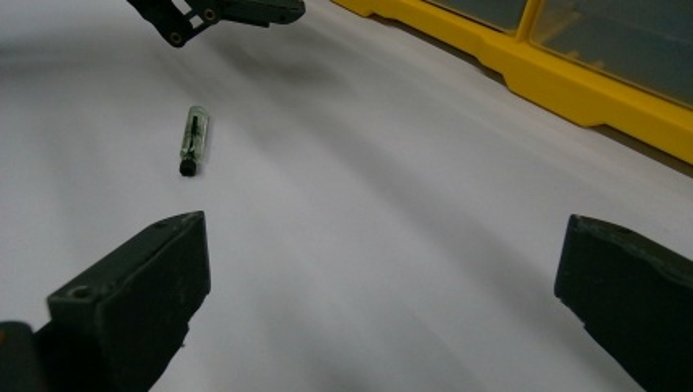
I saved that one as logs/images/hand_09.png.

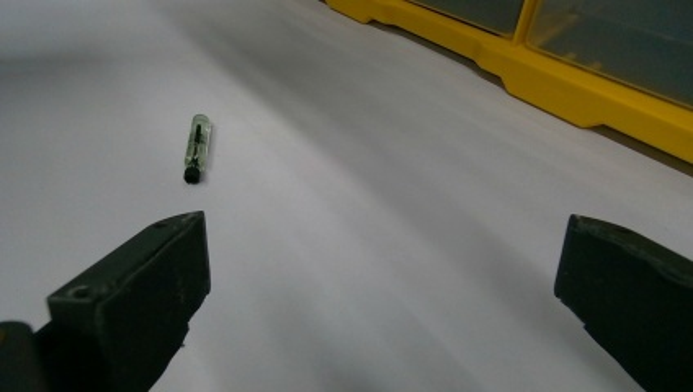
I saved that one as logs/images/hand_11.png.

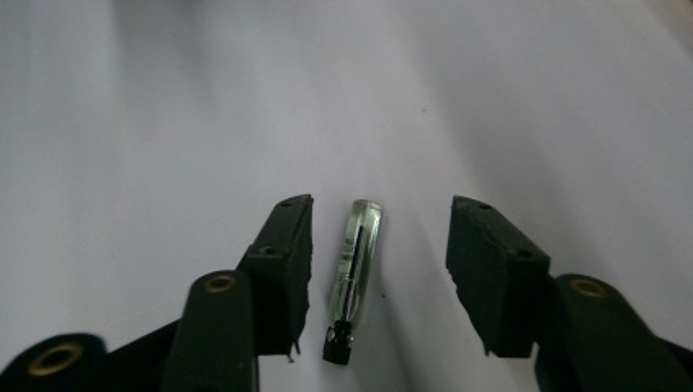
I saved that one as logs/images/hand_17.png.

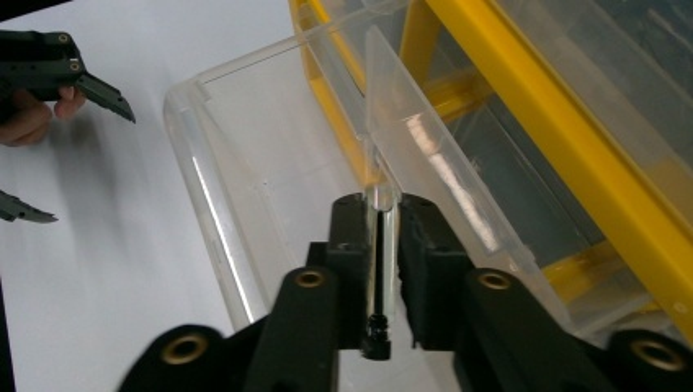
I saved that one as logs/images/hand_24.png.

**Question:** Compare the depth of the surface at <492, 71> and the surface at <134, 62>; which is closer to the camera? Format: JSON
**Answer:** {"result": "surface at <492, 71>"}

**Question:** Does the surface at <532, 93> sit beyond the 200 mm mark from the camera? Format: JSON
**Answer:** {"result": false}

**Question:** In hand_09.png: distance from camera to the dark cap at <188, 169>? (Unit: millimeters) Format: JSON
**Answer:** {"result_mm": 188}

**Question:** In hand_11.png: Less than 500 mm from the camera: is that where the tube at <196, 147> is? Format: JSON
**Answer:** {"result": true}

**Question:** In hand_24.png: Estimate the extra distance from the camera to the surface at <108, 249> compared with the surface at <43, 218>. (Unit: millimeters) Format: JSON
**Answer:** {"result_mm": 58}

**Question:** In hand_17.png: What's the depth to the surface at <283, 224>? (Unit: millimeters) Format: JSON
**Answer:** {"result_mm": 84}

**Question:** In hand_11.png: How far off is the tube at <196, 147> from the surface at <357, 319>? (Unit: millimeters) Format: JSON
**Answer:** {"result_mm": 135}

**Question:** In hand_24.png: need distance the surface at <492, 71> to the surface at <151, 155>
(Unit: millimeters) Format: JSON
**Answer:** {"result_mm": 322}

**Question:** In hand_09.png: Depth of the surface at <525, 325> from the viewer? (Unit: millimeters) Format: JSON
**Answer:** {"result_mm": 132}

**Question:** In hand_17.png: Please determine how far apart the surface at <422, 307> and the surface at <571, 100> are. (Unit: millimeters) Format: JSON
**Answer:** {"result_mm": 105}

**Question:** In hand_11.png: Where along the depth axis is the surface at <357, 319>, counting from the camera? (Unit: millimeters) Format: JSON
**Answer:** {"result_mm": 140}

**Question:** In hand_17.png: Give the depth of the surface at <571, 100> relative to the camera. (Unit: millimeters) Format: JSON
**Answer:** {"result_mm": 144}

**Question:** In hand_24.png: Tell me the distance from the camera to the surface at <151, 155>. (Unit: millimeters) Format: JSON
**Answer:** {"result_mm": 334}

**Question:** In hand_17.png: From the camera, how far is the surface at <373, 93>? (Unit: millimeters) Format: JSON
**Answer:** {"result_mm": 149}

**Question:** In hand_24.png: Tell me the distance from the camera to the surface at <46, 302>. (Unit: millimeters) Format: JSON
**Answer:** {"result_mm": 284}

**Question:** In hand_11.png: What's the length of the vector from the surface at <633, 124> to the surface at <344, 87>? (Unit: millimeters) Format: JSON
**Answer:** {"result_mm": 166}

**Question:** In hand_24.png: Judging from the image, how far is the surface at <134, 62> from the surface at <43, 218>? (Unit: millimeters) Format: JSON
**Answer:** {"result_mm": 207}

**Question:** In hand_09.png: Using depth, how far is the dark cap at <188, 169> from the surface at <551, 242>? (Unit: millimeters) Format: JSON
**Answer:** {"result_mm": 180}

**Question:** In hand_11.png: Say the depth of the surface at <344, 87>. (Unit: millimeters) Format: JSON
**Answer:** {"result_mm": 245}

